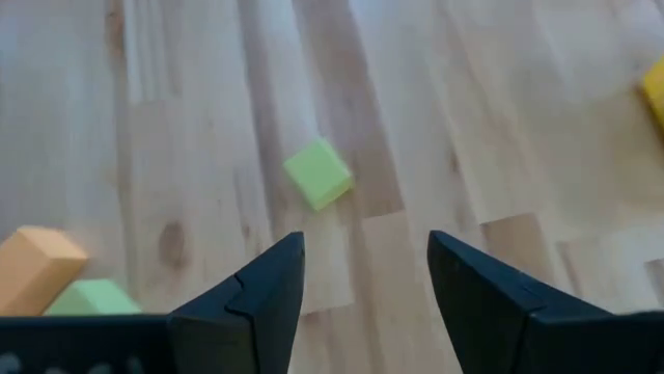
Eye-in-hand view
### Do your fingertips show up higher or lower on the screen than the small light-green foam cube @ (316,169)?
Lower.

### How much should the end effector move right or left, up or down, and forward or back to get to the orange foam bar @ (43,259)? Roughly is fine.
18 centimetres left, then 5 centimetres down, then 7 centimetres forward.

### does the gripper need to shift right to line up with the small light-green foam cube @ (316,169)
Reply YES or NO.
NO.

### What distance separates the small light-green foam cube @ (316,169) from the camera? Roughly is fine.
Around 20 centimetres.

